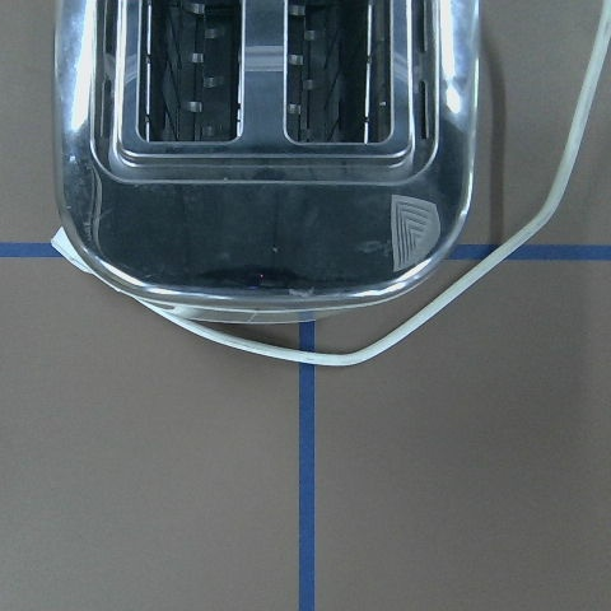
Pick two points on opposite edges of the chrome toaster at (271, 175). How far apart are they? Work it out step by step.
Real span ≈ 14.9 cm
Edge pixels: (56, 175), (474, 175)
Span in the image = 474 - 56 = 418 px
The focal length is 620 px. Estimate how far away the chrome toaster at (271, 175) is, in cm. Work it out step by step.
Distance = focal length * real span / span in the image = 620 * 14.9 / 418 = 22.1 cm
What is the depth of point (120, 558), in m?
0.390
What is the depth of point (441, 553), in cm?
38.4
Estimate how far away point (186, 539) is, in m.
0.389
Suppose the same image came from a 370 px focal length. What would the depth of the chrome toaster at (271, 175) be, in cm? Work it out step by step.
Distance = focal length * real span / span in the image = 370 * 14.9 / 418 = 13.2 cm
